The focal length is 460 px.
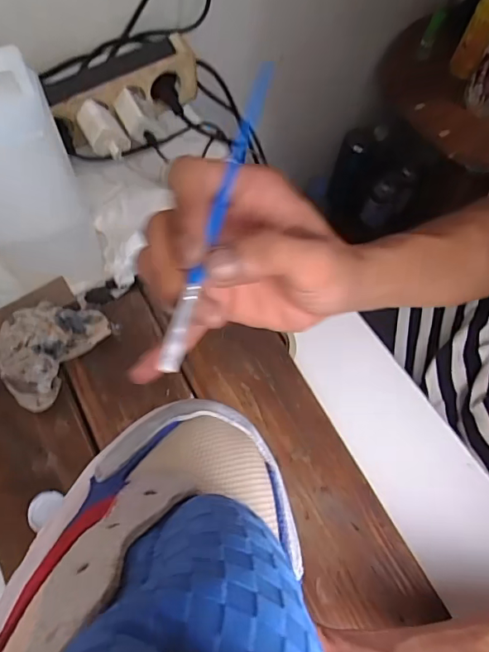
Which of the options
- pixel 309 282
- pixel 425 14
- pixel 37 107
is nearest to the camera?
pixel 309 282

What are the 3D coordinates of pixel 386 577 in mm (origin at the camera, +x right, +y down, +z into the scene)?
(104, 187, 326)

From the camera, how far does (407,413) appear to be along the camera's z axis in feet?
1.46

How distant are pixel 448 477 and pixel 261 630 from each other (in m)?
0.41

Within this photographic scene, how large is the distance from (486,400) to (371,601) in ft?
0.73

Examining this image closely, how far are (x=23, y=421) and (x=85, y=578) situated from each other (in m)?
0.32

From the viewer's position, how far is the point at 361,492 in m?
0.36

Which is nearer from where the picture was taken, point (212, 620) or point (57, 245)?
point (212, 620)

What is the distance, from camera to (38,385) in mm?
361

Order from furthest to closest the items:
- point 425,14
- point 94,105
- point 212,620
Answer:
point 425,14, point 94,105, point 212,620

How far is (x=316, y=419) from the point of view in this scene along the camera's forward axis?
38.6cm

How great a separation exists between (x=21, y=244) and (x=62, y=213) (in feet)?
0.15

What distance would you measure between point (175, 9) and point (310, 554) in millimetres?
660

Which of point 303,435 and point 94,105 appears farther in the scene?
point 94,105

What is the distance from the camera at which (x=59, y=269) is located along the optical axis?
44.7 cm

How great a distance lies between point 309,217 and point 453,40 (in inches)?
31.34

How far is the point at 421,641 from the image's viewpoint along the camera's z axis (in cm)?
21.4

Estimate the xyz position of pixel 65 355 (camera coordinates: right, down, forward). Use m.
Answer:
(-0.156, 0.028, 0.391)

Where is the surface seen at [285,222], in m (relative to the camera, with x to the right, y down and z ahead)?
(0.019, -0.050, 0.252)

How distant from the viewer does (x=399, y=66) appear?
1062 mm

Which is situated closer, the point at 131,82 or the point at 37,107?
the point at 37,107

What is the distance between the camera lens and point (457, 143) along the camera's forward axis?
0.83 m

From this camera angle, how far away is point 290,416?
15.04 inches
